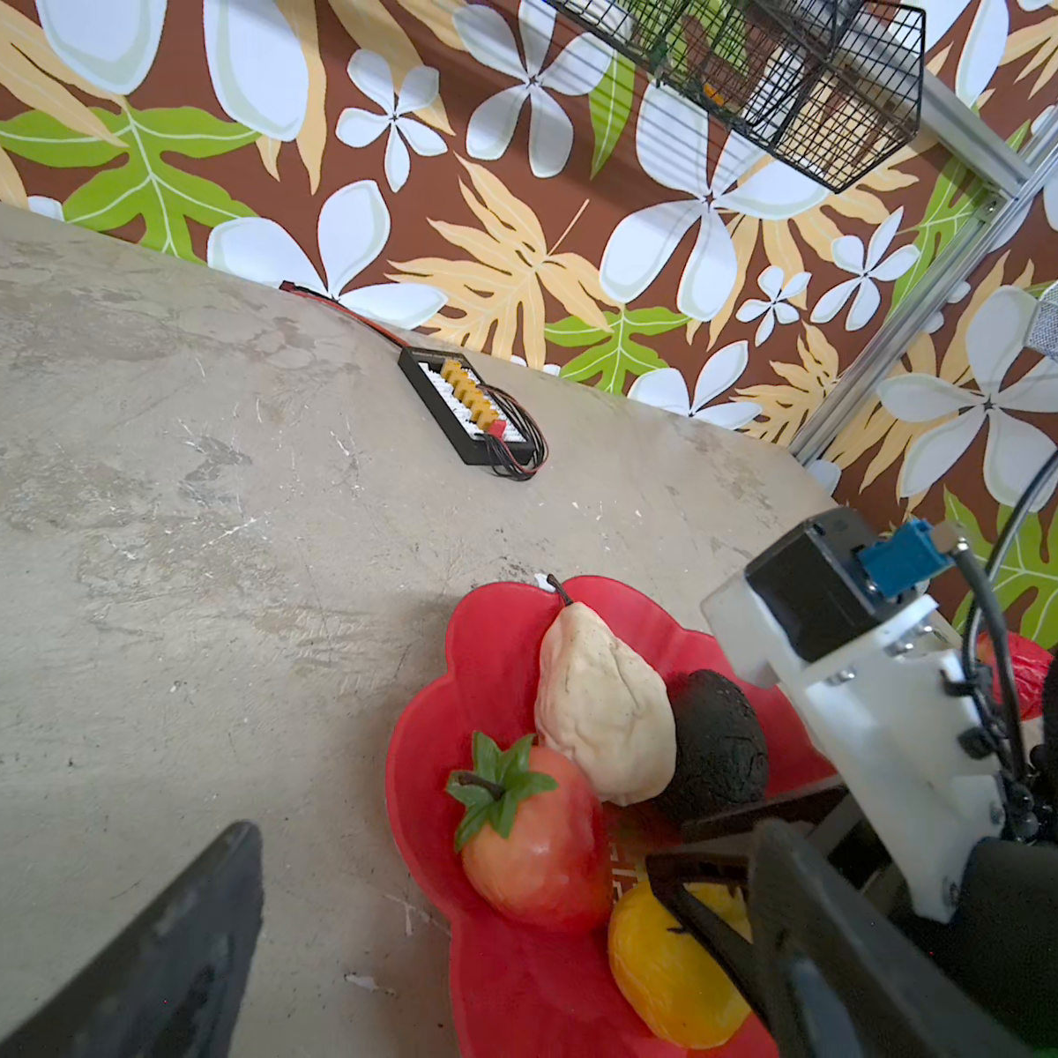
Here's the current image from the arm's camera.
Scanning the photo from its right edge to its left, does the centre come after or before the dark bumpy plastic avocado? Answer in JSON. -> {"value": "after"}
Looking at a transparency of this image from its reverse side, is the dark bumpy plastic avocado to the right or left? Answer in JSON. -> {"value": "left"}
